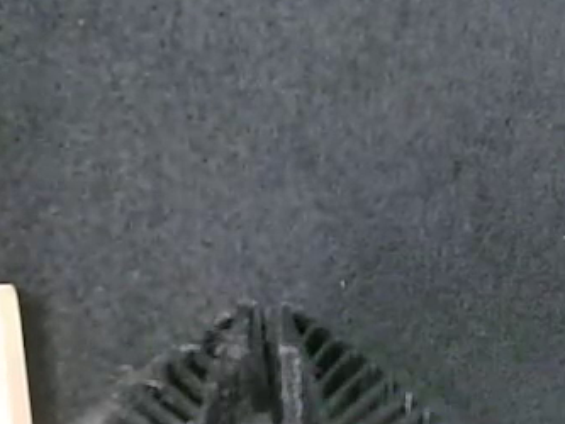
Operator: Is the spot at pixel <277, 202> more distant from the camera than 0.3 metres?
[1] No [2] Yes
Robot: 1
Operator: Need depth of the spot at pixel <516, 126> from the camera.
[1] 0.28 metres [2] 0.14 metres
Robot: 2
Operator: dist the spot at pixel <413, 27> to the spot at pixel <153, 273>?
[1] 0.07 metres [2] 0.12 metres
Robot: 1
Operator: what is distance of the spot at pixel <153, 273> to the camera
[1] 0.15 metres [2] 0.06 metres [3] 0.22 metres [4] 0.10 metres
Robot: 1
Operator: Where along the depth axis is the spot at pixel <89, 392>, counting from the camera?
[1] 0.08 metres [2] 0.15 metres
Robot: 2
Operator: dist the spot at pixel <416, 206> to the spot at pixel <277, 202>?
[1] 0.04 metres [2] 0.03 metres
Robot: 2
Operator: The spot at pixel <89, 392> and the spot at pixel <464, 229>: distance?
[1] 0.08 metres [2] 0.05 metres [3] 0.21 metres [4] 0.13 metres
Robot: 1
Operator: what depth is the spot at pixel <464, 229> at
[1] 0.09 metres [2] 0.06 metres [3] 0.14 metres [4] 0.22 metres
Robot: 3
